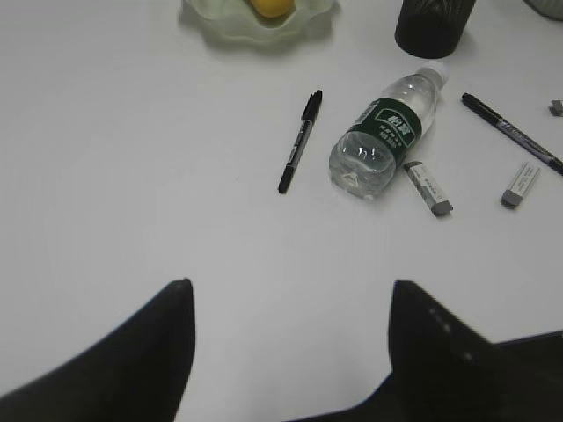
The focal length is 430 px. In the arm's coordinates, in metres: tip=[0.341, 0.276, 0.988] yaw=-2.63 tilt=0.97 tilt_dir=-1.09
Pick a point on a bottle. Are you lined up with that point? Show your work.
Bottle: pixel (383, 136)
Where the gripper would land if lowered vertically: (273, 420)
Offset right in the picture ≈ 0.092 m
Offset up in the picture ≈ 0.215 m
Picture right, in the arm's axes = (cos(yaw), sin(yaw)) = (cos(-2.63), sin(-2.63)) = (-0.872, -0.490)
Picture up, in the arm's axes = (-sin(yaw), cos(yaw)) = (0.490, -0.872)
Move = offset right * picture right + offset up * picture up = 0.092 * (-0.872, -0.490) + 0.215 * (0.490, -0.872) = (0.025, -0.233) m
Target = tip + move = (0.341, 0.276) + (0.025, -0.233) = (0.366, 0.043) m
Length of the move = sqrt(0.025^2 + (-0.233)^2) = 0.234 m
Lined up (within 0.02 m)? 0.234 >= 0.02, so no
